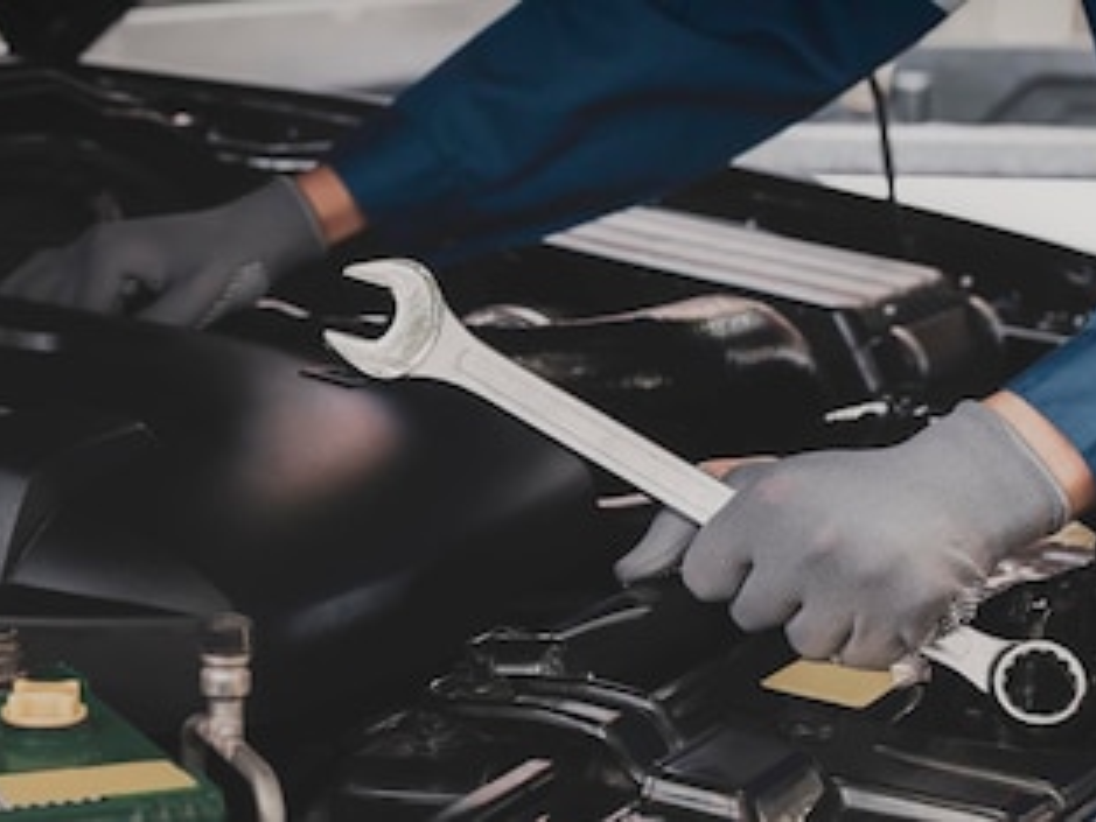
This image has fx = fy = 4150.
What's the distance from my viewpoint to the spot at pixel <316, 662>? roughly 1.63 metres
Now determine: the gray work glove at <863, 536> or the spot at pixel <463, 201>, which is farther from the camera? the spot at pixel <463, 201>
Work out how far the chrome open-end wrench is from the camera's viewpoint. roughly 1.73 metres
